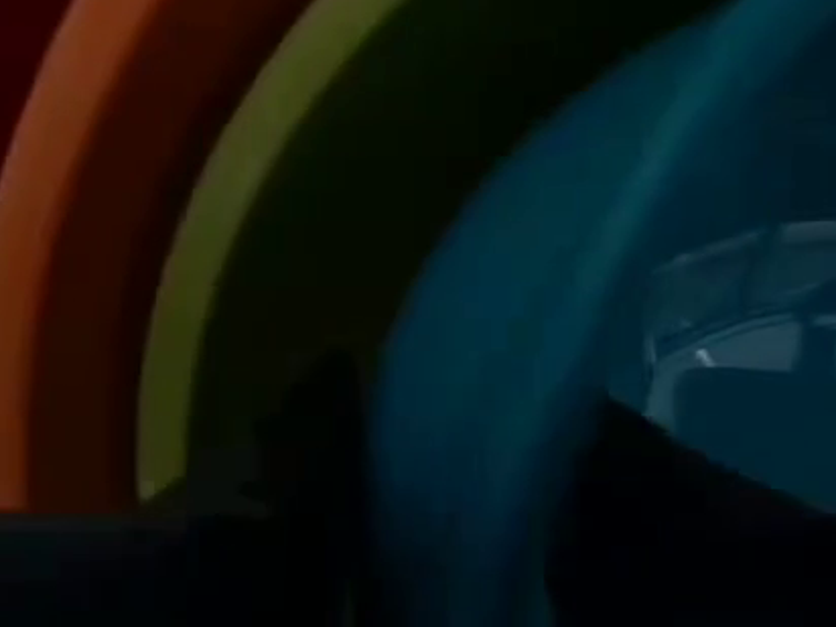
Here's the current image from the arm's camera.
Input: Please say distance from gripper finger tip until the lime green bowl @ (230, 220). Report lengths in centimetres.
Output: About 4.6 cm.
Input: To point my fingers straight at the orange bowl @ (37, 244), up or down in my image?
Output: Up.
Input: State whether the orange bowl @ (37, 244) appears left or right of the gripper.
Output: Left.
